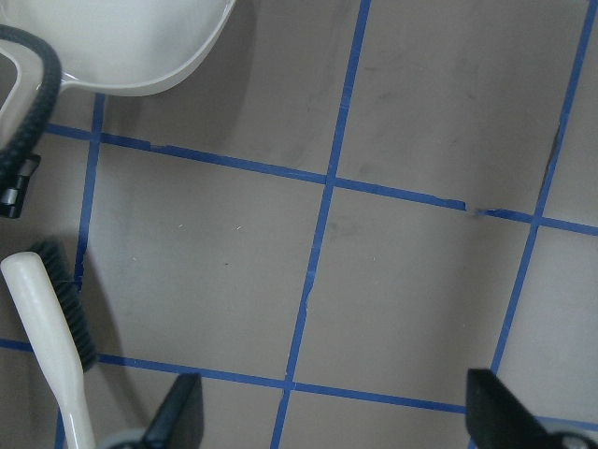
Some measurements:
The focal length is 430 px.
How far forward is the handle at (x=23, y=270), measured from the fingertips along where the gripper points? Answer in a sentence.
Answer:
Counting only the direction the gripper points, the handle at (x=23, y=270) is ahead of the jaw tips by 9.6 in.
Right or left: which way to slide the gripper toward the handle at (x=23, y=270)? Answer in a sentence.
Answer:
To center on the handle at (x=23, y=270), the arm must translate left.
